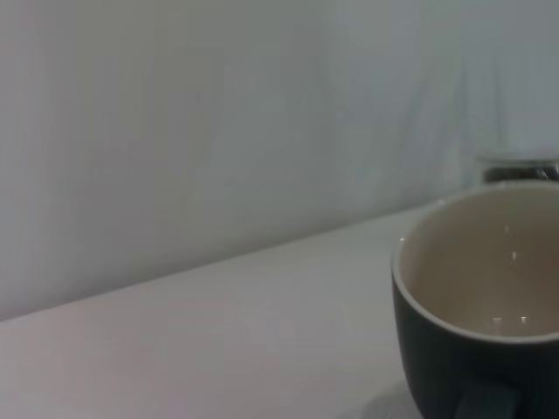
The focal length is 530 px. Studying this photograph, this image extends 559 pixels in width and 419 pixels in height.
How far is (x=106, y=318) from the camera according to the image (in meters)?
0.467

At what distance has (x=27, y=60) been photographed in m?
0.421

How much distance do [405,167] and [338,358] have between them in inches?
13.52

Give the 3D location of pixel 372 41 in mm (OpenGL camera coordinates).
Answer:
(106, 183, -574)

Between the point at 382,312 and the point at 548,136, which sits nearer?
the point at 382,312

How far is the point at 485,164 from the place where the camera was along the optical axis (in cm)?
53.4

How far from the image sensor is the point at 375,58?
581mm

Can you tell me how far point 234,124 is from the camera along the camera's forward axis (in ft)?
1.720

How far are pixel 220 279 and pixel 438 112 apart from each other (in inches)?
13.34

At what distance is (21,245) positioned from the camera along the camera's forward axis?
1.494 feet

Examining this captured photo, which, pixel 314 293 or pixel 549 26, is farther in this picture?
pixel 549 26

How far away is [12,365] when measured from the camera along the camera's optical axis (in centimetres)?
40.6

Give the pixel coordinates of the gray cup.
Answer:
[480,305]

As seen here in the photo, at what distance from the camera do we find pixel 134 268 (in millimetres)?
515

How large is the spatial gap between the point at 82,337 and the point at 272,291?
0.165 metres

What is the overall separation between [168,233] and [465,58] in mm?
412

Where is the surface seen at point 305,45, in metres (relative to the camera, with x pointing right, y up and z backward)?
(0.032, 0.167, -0.536)

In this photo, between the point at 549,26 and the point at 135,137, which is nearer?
the point at 135,137
